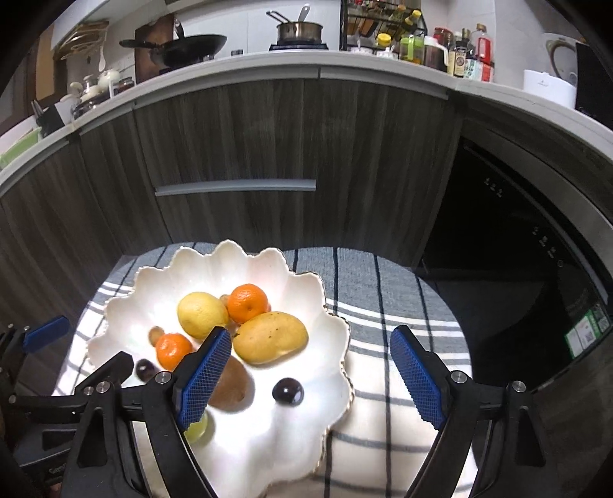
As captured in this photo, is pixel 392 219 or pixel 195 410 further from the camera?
pixel 392 219

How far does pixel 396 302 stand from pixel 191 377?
28.7cm

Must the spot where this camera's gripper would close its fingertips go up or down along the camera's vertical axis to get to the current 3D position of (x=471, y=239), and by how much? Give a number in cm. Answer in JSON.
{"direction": "up", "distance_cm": 9.7}

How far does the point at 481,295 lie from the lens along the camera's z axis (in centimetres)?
45.7

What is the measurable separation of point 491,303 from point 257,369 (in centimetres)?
49.9

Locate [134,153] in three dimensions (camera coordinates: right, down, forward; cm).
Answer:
(-61.6, -38.4, 58.9)

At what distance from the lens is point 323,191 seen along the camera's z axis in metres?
0.705

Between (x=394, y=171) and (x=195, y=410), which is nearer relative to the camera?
(x=195, y=410)

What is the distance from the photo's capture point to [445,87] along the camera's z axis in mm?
429

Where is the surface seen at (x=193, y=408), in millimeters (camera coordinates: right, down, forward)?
(-41, 51, 65)

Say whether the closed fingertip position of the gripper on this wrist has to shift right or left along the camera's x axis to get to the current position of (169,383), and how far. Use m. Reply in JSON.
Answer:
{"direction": "left", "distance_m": 0.052}

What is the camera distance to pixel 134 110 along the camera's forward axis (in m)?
0.478

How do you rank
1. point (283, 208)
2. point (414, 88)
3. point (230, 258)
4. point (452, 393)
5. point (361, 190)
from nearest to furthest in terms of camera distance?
point (452, 393)
point (230, 258)
point (414, 88)
point (361, 190)
point (283, 208)

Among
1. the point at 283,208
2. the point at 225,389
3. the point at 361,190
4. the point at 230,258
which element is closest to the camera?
the point at 225,389

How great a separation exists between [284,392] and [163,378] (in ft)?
0.503

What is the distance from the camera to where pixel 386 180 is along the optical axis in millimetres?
664

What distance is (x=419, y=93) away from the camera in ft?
1.513

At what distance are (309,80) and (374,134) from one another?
23.2 cm

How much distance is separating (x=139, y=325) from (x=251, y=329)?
15.6 centimetres

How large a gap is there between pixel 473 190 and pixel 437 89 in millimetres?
299

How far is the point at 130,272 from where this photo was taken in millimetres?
337

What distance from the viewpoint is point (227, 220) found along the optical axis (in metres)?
0.793

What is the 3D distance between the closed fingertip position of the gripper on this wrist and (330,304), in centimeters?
17.8

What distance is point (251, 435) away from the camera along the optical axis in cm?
17.9

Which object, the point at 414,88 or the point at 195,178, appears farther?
the point at 195,178

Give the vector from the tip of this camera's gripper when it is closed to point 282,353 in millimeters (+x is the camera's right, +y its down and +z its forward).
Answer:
(-29, 54, 97)

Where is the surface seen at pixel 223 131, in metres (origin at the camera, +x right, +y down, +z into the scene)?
(-0.250, -0.381, 0.575)
